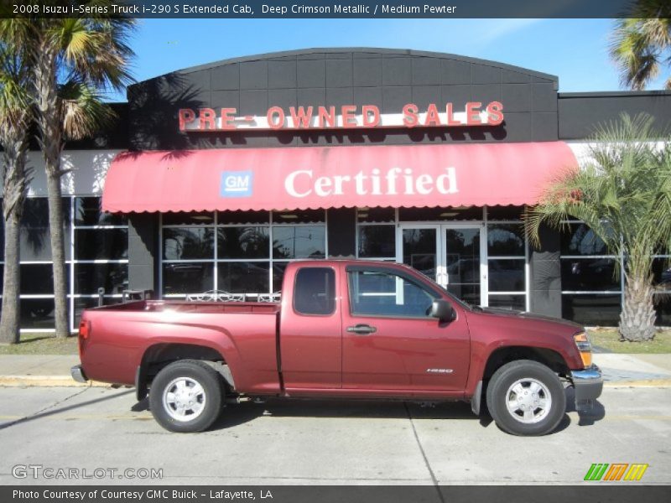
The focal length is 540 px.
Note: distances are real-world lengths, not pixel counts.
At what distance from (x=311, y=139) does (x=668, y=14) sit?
26.4ft

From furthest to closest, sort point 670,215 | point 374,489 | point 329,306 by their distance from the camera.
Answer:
point 670,215 > point 329,306 > point 374,489

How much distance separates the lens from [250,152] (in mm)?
12195

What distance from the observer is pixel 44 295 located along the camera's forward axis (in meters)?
13.2

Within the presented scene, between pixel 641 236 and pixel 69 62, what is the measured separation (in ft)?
38.5

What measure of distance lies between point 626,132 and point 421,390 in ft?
26.9

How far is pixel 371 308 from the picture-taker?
5922 millimetres

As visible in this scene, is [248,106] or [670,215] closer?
[670,215]

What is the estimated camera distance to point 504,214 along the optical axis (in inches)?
502

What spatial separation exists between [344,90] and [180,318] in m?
8.20

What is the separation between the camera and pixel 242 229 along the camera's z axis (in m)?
13.1

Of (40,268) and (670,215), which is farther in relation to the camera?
(40,268)

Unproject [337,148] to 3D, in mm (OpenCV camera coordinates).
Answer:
(47, -2307, 12234)

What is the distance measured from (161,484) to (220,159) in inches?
336

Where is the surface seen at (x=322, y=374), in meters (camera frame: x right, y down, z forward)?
(-0.14, 1.30, 5.77)

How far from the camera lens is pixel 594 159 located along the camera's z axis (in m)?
11.1

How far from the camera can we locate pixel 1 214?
44.0ft

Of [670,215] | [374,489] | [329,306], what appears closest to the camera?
[374,489]

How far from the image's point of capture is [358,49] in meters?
12.5

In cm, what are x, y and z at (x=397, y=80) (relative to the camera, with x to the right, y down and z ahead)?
(143, -393, 1248)

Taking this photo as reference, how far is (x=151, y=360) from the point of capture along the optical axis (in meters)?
6.05

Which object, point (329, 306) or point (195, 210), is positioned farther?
point (195, 210)

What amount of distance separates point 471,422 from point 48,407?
17.7ft
